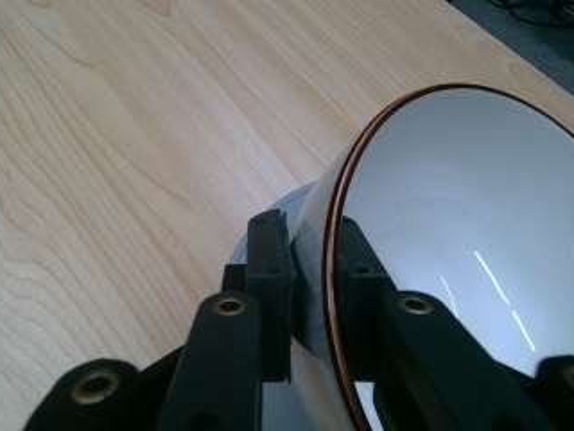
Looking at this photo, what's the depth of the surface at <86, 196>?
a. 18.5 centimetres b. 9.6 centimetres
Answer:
a
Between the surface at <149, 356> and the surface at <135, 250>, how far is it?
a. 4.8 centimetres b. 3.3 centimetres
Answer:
a
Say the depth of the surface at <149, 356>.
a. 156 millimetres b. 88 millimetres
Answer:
a
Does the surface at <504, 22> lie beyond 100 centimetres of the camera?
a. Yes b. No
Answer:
a
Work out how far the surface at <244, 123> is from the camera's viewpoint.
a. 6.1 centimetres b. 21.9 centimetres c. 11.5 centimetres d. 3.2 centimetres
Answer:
b
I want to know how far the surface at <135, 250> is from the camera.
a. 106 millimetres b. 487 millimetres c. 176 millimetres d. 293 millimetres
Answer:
c
